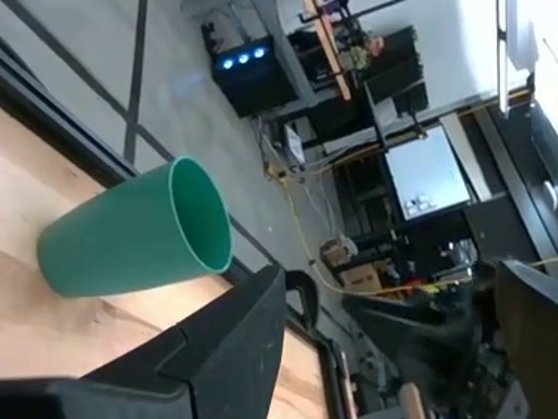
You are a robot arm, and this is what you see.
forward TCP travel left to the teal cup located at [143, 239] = 16 centimeters.
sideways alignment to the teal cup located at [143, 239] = 13 centimeters left.
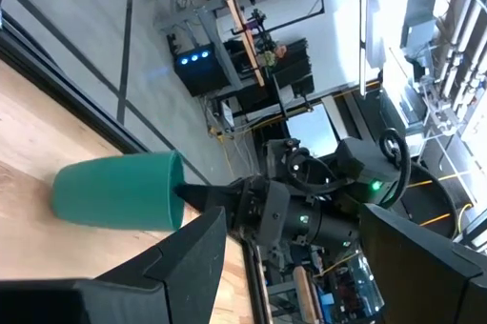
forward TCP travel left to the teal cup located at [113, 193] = 14 centimeters.
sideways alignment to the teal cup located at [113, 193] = 14 centimeters left.
